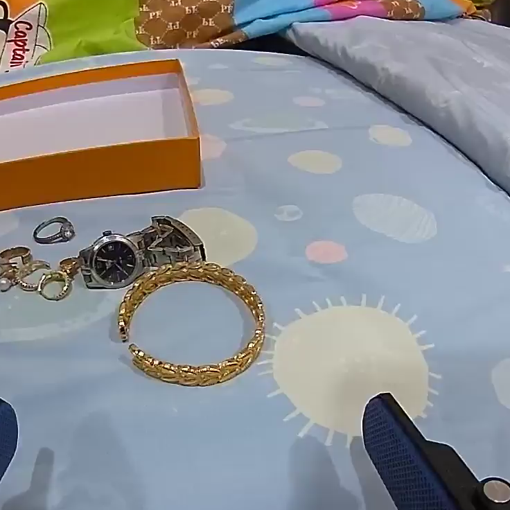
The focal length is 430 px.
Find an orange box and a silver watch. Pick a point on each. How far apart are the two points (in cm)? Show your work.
Orange box: pixel (128, 119), depth ~ 33.5 cm
Silver watch: pixel (117, 260), depth ~ 18.7 cm
Offset across the image ~ 12.7 cm
Depth offset = 33.5 - 18.7 = 14.8 cm
Distance = sqrt(offset across the image**2 + depth offset**2) = sqrt(12.7**2 + 14.8**2) = 19.5 cm
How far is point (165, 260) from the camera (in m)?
0.195
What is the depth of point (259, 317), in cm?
16.5
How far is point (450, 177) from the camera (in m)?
0.246
